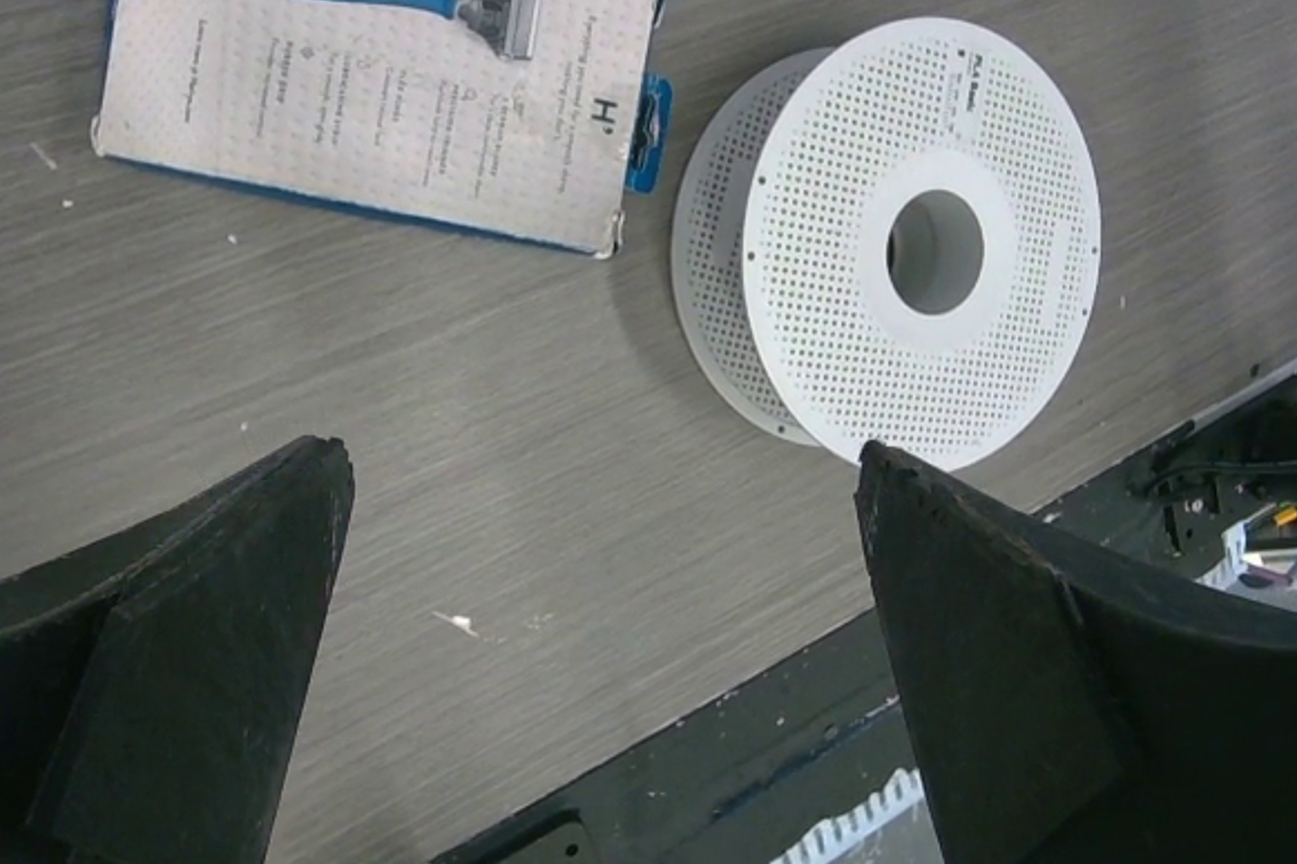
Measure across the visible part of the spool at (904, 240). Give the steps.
Actual size ≈ 20.4 cm
Opposite edges: (674, 224), (1098, 254)
Apparent size = √((1098 - 674)² + (254 - 224)²) = 425 px
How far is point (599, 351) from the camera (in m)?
0.40
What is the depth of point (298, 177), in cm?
30.9
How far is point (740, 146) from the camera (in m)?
0.41
